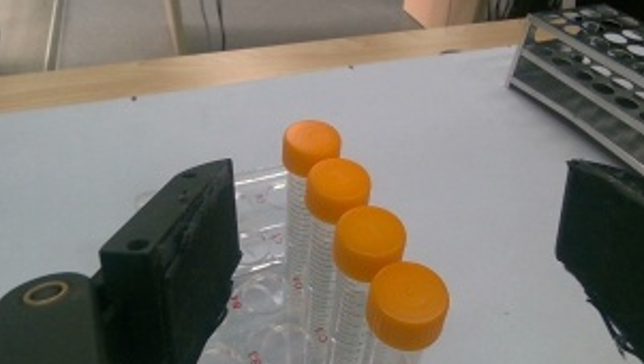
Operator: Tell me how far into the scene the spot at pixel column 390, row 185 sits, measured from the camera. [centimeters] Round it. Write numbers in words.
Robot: thirty-three centimetres
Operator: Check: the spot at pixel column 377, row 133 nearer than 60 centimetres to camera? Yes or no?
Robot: yes
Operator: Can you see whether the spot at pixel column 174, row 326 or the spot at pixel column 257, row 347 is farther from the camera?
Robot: the spot at pixel column 257, row 347
